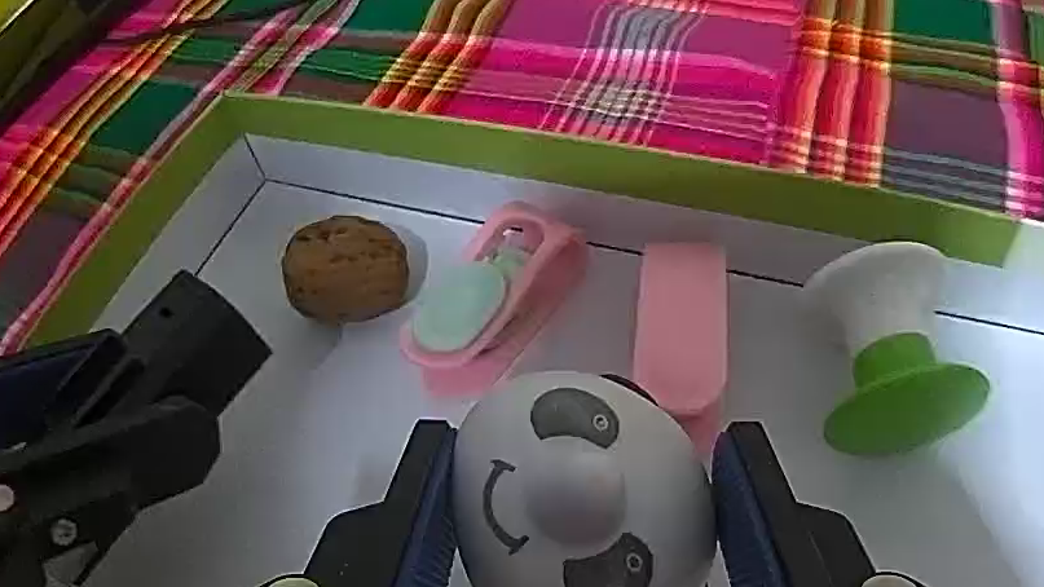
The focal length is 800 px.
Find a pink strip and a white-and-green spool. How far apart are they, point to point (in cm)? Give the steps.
Pink strip: at (679, 316), depth ≈ 15.3 cm
White-and-green spool: at (895, 361), depth ≈ 13.7 cm
Offset in the image plane ≈ 3.9 cm
Depth offset = 15.3 - 13.7 = 1.6 cm
Straight-line distance = sqrt(offset in the image plane^2 + depth offset^2) = sqrt(3.9^2 + 1.6^2) = 4.2 cm
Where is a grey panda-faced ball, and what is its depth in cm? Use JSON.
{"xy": [580, 522], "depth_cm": 10.1}
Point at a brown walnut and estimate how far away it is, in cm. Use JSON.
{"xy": [343, 270], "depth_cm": 17.5}
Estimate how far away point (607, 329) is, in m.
0.180
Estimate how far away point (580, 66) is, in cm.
24.7
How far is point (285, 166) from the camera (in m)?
0.218
